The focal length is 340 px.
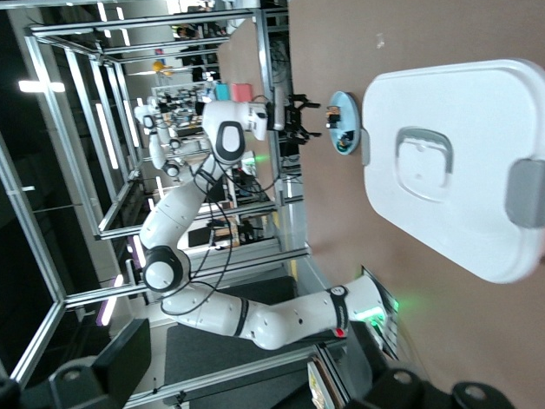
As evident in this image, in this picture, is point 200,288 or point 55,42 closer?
point 200,288

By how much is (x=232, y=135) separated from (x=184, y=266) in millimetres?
368

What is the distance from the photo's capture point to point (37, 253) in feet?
4.505

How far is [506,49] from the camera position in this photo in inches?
18.39

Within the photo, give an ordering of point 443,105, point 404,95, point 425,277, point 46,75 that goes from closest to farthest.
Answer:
point 443,105
point 404,95
point 425,277
point 46,75

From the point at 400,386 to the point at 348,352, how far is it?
43mm

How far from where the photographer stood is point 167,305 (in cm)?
88.0

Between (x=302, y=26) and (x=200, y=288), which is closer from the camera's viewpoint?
(x=200, y=288)

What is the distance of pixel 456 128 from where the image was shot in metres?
0.379

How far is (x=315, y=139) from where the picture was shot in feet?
4.223

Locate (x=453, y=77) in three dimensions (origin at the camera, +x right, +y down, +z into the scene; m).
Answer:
(0.201, -0.141, 0.369)

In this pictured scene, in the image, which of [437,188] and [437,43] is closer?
[437,188]

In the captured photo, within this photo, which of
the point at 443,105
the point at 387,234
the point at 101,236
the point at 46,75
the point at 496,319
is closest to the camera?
the point at 443,105

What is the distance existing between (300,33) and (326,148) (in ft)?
1.492

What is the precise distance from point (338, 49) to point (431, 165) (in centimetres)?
67.6

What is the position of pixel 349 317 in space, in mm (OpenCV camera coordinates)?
(219, 322, 954)

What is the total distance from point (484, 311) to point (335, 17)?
839mm

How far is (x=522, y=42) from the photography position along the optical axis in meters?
0.443

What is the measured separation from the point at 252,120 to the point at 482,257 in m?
0.587

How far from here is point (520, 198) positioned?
1.035ft

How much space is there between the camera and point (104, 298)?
148.3cm

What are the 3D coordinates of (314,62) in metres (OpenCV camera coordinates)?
(0.147, -0.499, 1.174)

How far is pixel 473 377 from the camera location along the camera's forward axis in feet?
2.104
